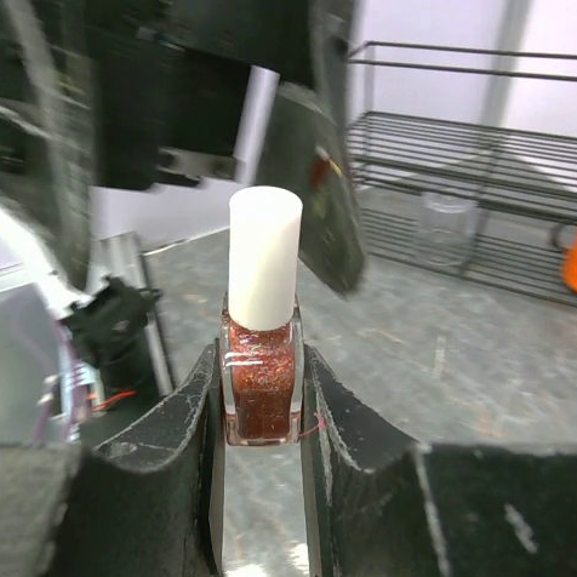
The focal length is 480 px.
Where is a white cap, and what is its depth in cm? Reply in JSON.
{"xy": [266, 212], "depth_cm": 9.6}
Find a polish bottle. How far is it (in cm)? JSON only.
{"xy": [263, 352], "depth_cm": 11.1}
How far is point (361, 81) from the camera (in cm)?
78.5
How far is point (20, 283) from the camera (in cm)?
75.7
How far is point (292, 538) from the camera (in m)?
0.444
